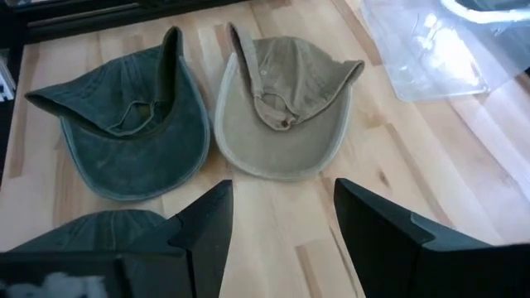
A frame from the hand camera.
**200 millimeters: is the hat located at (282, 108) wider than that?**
no

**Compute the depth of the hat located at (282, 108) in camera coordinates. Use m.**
0.370 meters

